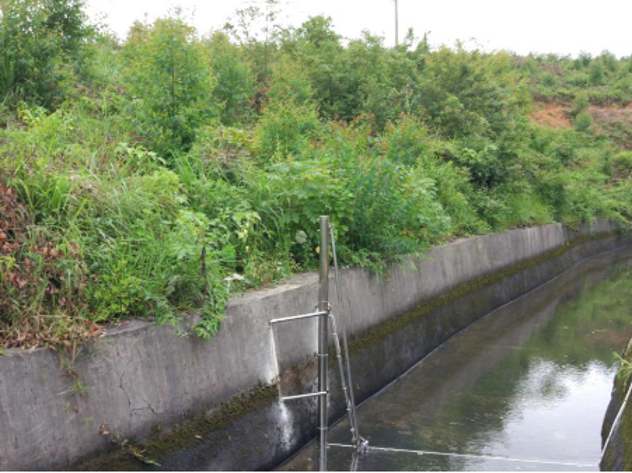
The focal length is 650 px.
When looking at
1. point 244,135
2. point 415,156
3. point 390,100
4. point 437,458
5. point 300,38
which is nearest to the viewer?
point 437,458

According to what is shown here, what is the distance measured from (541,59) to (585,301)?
3932 centimetres

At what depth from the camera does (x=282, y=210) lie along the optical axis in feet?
23.0

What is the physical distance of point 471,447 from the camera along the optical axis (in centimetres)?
611

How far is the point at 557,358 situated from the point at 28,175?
7.33 metres

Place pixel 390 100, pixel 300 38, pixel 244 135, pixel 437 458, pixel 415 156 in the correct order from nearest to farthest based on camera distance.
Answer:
pixel 437 458
pixel 244 135
pixel 415 156
pixel 390 100
pixel 300 38

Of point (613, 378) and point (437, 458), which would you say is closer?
point (437, 458)

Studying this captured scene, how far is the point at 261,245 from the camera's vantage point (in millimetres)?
6857

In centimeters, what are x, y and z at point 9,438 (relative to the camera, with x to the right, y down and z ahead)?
(-174, 115, 373)

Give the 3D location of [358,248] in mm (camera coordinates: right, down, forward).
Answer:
(523, 148, 8002)

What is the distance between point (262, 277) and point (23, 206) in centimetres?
230

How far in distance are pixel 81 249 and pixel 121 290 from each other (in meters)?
0.43

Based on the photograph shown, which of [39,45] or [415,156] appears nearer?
[39,45]

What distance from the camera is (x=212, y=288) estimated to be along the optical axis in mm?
5288

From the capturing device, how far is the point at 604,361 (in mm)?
8938

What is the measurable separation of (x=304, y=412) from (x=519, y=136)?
1199 cm

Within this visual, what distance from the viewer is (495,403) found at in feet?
24.1

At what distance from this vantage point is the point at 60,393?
13.3ft

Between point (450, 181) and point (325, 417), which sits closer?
point (325, 417)

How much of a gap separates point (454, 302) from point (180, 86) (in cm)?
560

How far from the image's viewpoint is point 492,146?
13.8m

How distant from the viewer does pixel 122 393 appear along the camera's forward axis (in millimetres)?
4409

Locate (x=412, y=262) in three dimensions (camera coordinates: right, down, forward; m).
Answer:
(1.33, 0.36, 8.86)
